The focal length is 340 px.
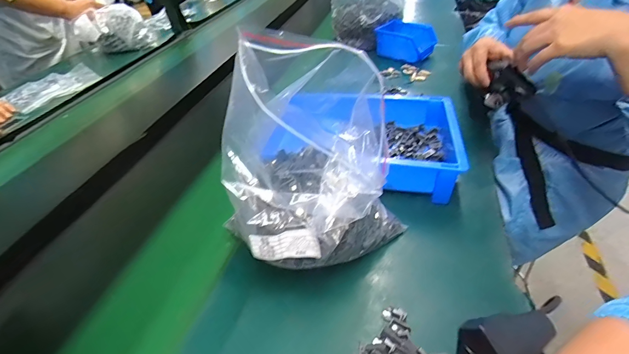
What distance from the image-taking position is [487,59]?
591 mm

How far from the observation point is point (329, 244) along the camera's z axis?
34.8cm

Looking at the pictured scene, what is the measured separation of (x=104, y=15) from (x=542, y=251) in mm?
1483

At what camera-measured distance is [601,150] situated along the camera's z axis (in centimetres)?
62.6

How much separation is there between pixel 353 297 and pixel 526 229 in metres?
0.499

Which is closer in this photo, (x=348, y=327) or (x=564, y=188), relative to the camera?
(x=348, y=327)

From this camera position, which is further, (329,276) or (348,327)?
(329,276)

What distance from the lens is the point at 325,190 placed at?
1.234ft

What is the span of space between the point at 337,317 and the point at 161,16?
1.608m

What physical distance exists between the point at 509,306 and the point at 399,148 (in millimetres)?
287

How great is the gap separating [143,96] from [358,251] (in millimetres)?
1381

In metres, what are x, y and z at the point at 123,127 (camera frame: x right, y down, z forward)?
(-0.836, -0.217, 1.489)

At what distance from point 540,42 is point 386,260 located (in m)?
0.342

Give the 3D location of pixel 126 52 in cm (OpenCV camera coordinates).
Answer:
(-67.2, -44.3, 121.4)

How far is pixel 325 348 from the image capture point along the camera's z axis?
0.347 metres

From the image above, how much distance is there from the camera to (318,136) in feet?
1.394

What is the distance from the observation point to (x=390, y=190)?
1.679 ft

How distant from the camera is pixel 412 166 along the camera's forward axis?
466 millimetres

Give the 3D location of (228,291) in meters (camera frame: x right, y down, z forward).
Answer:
(-0.100, 0.133, 0.395)

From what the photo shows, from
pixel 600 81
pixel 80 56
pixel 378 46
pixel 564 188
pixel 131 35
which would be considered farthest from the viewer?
pixel 80 56

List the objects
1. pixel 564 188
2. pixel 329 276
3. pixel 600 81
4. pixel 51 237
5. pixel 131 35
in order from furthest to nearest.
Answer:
pixel 131 35 → pixel 564 188 → pixel 51 237 → pixel 600 81 → pixel 329 276

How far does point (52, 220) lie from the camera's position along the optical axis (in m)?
0.577

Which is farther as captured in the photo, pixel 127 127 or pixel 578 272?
pixel 127 127
